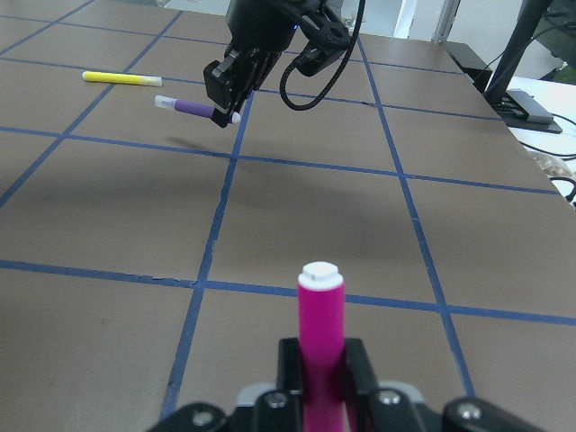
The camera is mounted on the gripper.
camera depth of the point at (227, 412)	31.2 cm.
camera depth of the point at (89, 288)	38.7 cm.
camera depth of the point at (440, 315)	40.9 cm.
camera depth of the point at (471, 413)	10.3 cm.
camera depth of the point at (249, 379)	33.4 cm.
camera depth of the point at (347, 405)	14.4 cm.
